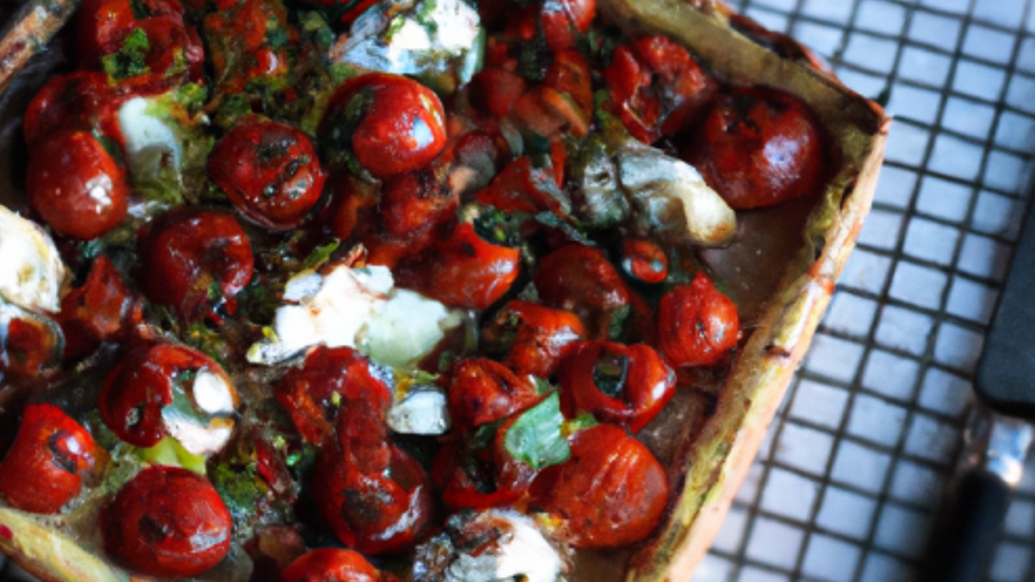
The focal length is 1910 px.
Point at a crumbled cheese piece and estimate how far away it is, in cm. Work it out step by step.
Location: (495, 564)
Opposite edges: (420, 547), (564, 580)
Apparent span = √((564 − 420)² + (580 − 547)²) = 148 px
Actual span ≈ 3.0 cm
Distance from the camera = focal length × actual span / apparent span = 1910 × 3.0 / 148 = 38.7 cm
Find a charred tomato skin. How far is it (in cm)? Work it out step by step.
Location: (604, 488)
Opposite edges: (535, 482), (667, 497)
Apparent span = √((667 − 535)² + (497 − 482)²) = 133 px
Actual span ≈ 2.7 cm
Distance from the camera = focal length × actual span / apparent span = 1910 × 2.7 / 133 = 38.8 cm
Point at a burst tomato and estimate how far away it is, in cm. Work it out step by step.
Location: (759, 149)
Opposite edges: (692, 141), (824, 158)
Apparent span = √((824 − 692)² + (158 − 141)²) = 133 px
Actual span ≈ 2.9 cm
Distance from the camera = focal length × actual span / apparent span = 1910 × 2.9 / 133 = 41.6 cm
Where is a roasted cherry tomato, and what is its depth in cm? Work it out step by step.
Location: (371, 486)
Opposite edges: (340, 409), (397, 549)
Apparent span = √((397 − 340)² + (549 − 409)²) = 151 px
Actual span ≈ 3.1 cm
Distance from the camera = focal length × actual span / apparent span = 1910 × 3.1 / 151 = 39.2 cm
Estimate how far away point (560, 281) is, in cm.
41.2
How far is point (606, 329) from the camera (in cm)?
41.0
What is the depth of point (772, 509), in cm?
45.4
